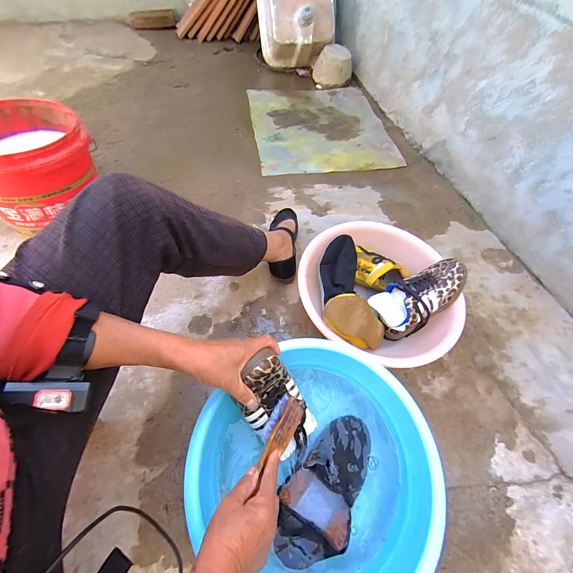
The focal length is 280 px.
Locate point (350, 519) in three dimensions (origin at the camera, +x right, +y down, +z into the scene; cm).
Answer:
(10.1, 37.0, 44.7)

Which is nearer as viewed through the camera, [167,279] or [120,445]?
[120,445]

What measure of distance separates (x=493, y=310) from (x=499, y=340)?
0.090 m

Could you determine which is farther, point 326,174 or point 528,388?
point 326,174

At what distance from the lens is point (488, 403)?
62.2 centimetres

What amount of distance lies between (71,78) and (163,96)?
0.380 metres

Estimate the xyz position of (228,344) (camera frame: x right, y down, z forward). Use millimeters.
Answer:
(-79, 79, 384)

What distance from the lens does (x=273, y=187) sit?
1.000 metres

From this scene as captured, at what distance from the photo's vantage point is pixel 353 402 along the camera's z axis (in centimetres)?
53.9

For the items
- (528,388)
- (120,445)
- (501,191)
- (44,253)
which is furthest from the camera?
(501,191)

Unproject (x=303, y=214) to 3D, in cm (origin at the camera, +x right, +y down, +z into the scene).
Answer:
(5.5, -23.1, 90.6)

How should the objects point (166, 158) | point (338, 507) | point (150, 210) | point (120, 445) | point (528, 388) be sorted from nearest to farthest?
1. point (150, 210)
2. point (338, 507)
3. point (120, 445)
4. point (528, 388)
5. point (166, 158)

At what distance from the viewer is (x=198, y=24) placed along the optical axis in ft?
4.825

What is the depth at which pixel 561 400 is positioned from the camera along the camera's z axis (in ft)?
2.062

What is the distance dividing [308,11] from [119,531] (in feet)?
5.808

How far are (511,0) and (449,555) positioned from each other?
127.3 cm

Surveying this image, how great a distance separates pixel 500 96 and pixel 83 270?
111.5cm

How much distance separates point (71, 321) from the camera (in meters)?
0.285

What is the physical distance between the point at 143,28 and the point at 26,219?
5.268 feet

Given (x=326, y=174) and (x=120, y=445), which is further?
(x=326, y=174)

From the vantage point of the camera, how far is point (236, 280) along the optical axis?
728mm

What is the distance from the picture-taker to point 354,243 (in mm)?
737

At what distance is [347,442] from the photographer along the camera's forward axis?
1.633 feet
